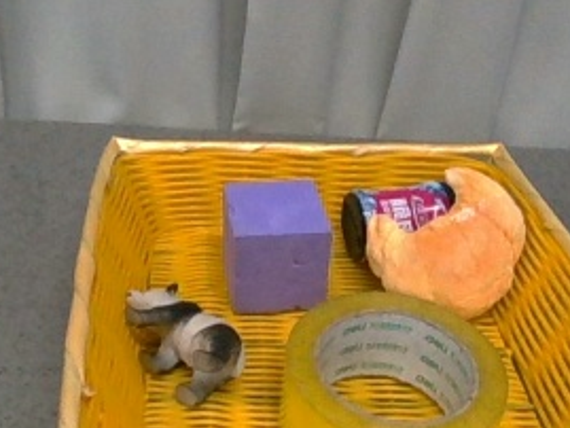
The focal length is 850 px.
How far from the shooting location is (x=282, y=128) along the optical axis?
2.405ft

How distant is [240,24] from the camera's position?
0.69 metres

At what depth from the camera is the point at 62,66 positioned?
27.52 inches

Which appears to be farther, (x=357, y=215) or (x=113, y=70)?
(x=113, y=70)

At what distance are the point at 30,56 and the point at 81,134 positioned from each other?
78 mm

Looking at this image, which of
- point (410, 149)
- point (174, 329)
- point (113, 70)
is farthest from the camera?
point (113, 70)

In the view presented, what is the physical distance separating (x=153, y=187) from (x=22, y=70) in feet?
0.68

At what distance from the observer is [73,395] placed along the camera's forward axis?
361mm

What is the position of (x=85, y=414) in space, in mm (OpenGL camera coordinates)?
(-87, -88, -364)

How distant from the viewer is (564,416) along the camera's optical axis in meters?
0.46

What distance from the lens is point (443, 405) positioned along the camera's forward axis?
1.528ft

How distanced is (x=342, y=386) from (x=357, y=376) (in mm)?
12

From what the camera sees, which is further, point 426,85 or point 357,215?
point 426,85

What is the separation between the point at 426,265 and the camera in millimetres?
510

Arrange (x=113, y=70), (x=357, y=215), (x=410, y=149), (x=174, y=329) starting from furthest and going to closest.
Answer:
1. (x=113, y=70)
2. (x=410, y=149)
3. (x=357, y=215)
4. (x=174, y=329)

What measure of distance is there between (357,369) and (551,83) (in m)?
0.37

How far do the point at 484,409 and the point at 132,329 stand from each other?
0.627 ft

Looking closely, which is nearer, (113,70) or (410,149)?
(410,149)

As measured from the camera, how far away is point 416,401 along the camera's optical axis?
478 millimetres

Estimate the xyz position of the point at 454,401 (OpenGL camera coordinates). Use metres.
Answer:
(0.088, -0.099, -0.455)

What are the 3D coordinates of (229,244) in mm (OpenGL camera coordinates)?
(-34, -18, -503)

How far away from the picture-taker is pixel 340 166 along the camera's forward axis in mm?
598

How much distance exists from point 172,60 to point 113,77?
5.5 cm
